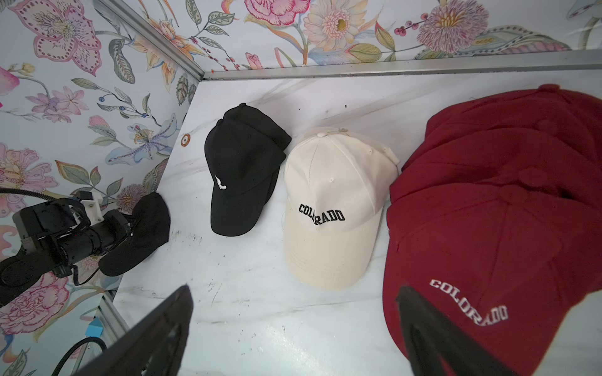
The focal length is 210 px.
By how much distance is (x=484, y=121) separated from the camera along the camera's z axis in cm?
23.3

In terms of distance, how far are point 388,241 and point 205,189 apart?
451mm

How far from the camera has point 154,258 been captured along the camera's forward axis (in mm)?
589

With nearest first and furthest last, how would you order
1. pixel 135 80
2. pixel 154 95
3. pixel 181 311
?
pixel 181 311 < pixel 135 80 < pixel 154 95

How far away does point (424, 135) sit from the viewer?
341 millimetres

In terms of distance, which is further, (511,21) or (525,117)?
(511,21)

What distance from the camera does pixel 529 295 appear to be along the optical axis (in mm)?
199

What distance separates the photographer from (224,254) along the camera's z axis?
475mm

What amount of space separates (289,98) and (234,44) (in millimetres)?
217

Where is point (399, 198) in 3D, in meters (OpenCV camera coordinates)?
(0.142, 0.023, 0.283)

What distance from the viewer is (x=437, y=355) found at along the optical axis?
0.075 m

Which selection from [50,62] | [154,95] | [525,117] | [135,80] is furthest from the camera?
[154,95]

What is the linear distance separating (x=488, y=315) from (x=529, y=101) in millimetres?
201

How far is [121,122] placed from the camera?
61.0cm

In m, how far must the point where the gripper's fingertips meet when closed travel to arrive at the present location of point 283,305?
0.329

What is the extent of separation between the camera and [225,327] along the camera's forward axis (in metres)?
0.426

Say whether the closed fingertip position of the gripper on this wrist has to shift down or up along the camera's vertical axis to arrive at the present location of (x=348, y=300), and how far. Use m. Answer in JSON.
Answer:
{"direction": "down", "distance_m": 0.128}

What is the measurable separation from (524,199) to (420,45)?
32.4 cm

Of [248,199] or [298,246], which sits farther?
[248,199]

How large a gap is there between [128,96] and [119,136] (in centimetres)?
11.2

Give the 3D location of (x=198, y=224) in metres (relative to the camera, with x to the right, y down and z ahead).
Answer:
(-0.245, 0.105, 0.539)

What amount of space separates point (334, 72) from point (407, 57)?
0.145 metres

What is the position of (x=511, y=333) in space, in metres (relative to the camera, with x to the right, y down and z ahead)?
(0.228, 0.150, 0.220)

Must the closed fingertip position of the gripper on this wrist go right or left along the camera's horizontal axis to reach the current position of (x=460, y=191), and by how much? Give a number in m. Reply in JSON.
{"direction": "right", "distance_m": 0.157}

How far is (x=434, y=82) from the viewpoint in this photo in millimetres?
355

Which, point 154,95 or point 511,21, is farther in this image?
point 154,95

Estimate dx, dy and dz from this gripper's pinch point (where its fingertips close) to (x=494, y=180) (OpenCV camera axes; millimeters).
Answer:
(177, -50, 90)
